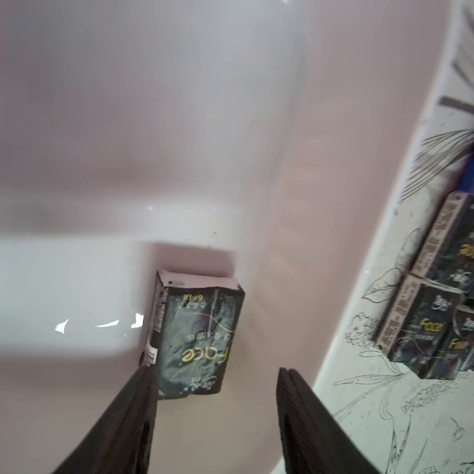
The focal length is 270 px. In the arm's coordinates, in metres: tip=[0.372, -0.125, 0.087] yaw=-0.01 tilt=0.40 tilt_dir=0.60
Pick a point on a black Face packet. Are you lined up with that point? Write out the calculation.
Black Face packet: pixel (197, 340)
Spot straight below the gripper: (191, 319)
Gap right in the picture ≈ 0.003 m
Gap up in the picture ≈ -0.013 m
Picture right, in the arm's axes = (cos(yaw), sin(yaw)) = (cos(-0.01), sin(-0.01)) = (1.000, -0.010)
Picture up, in the arm's axes = (-sin(yaw), cos(yaw)) = (0.010, 1.000)
Move = gap right · picture right + gap up · picture up = 0.003 · (1.000, -0.010) + (-0.013) · (0.010, 1.000) = (0.003, -0.013) m
Goal = tip + move = (0.372, -0.125) + (0.003, -0.013) = (0.375, -0.138) m
Length of the move = √(0.003² + (-0.013)²) = 0.013 m
Lined up (within 0.02 m)? 0.013 < 0.02, so yes
